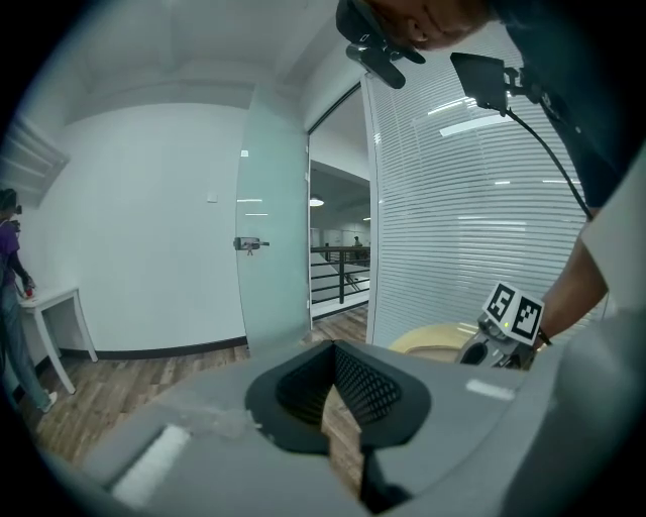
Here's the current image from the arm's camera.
**Question:** Which one is closer to the lens, the point at (x=209, y=236) or the point at (x=239, y=223), in this image?
**Answer:** point at (x=239, y=223)

**Question:** delta depth the point at (x=360, y=154) vs the point at (x=435, y=295), in inches? Digits only.
**Answer:** 58.9

**Question:** Can you tell how far the point at (x=255, y=349) is from the camera, in inches? Digits only.
**Answer:** 34.3

**Question:** What's the depth of the point at (x=298, y=304) in this frame, in inches? Digits only.
**Answer:** 56.2

**Question:** Tell me how far into the scene the point at (x=265, y=280) sits, measured from the camera. Use inches. Digits only.
**Answer:** 38.9

